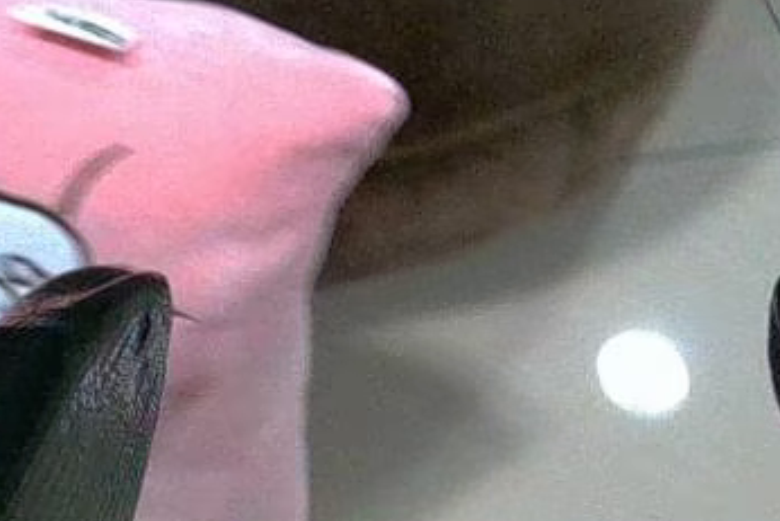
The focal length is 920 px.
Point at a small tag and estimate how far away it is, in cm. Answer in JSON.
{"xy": [66, 21], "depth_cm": 25.5}
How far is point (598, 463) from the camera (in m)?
0.574
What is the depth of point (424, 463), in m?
0.569
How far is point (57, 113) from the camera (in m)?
0.253
